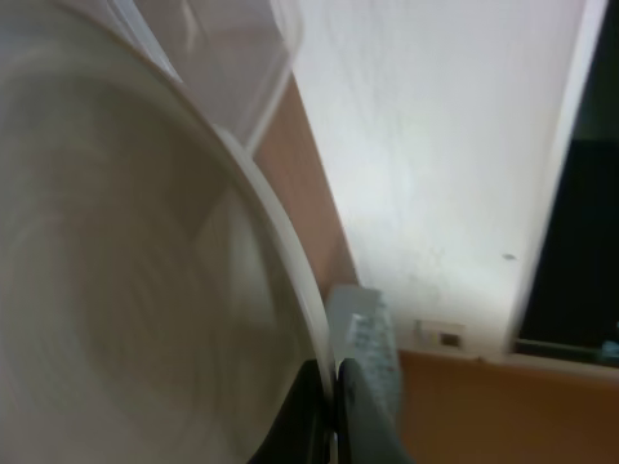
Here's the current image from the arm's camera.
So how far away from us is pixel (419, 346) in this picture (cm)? ~123 centimeters.
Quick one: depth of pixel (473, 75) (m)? ~0.53 meters.
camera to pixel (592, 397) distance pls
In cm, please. ~100 centimeters.
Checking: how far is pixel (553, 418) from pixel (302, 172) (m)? ~0.91 meters.
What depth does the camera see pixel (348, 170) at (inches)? ~29 inches.
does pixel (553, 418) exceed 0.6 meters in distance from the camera Yes.
